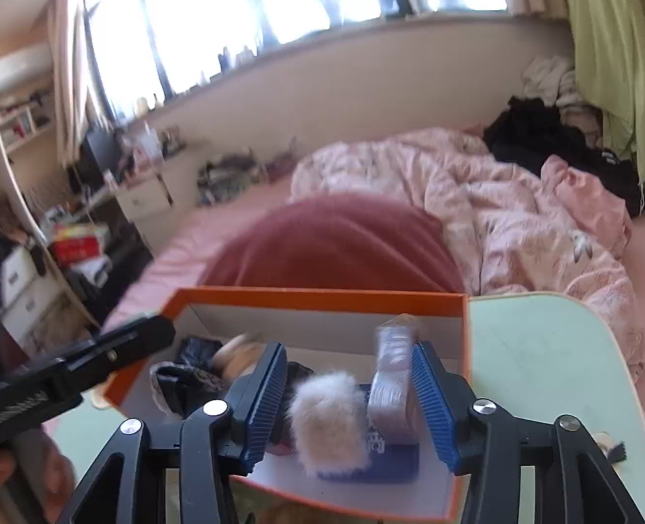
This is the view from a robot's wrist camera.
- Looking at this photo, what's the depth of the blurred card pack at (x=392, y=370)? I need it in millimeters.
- Maybe 138 millimeters.
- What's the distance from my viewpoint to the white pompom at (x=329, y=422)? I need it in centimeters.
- That's 12.7 centimeters.
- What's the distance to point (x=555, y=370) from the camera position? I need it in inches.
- It's about 6.2 inches away.
